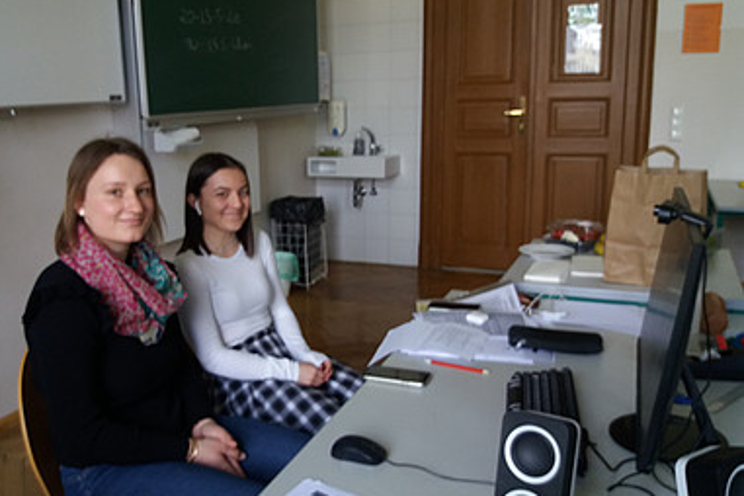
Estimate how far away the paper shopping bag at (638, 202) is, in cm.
212.1
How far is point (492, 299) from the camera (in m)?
2.105
